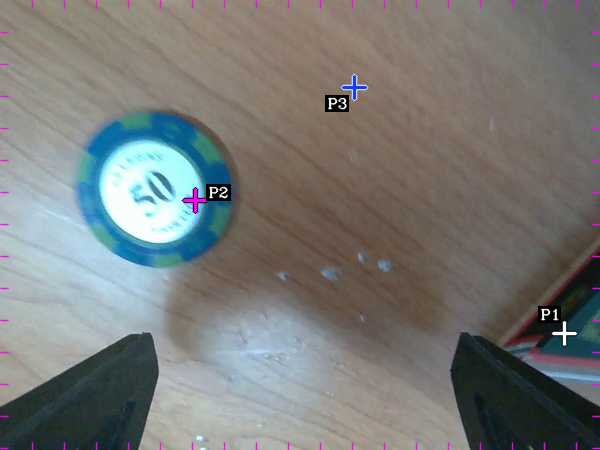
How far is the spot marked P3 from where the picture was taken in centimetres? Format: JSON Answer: {"result_cm": 8.9}
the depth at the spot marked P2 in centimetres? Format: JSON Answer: {"result_cm": 9.5}
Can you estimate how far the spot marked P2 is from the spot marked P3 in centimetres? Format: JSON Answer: {"result_cm": 4.9}
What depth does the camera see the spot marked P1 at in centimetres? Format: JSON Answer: {"result_cm": 9.9}
